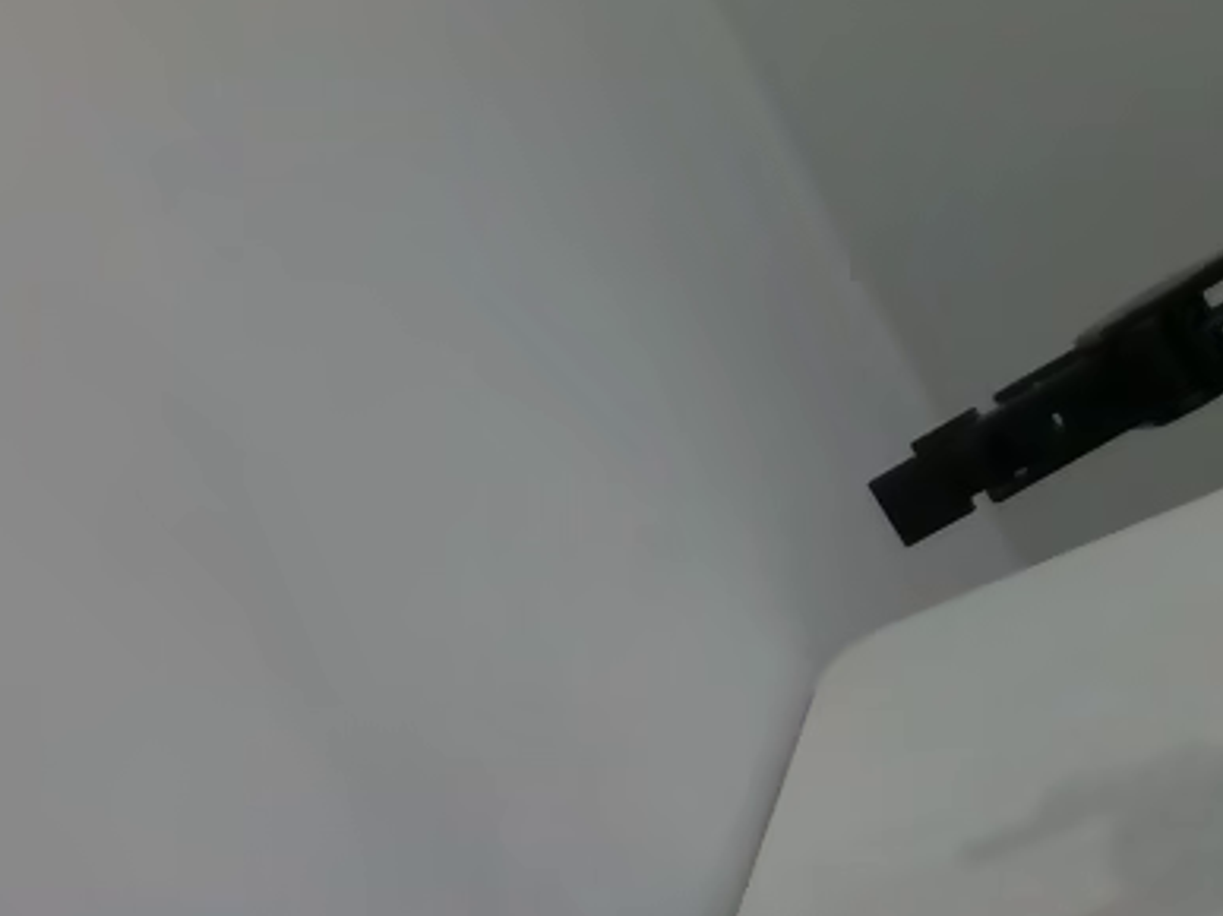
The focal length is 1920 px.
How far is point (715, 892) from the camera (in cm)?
65.8
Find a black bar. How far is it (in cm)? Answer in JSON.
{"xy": [1158, 352], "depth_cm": 46.4}
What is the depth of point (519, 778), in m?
0.570
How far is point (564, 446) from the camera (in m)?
0.662
